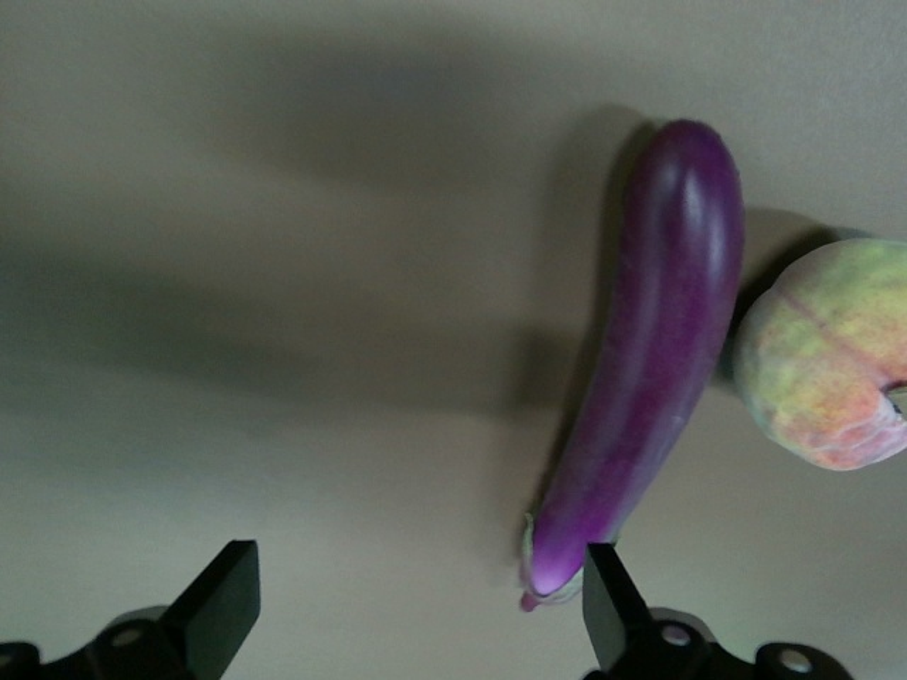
Question: What is the current distance between the fingertips and the eggplant?
Answer: about 4 in

Question: Shift the hand to face the peach: how much over and up or down?
Answer: right 5 in, then up 2 in

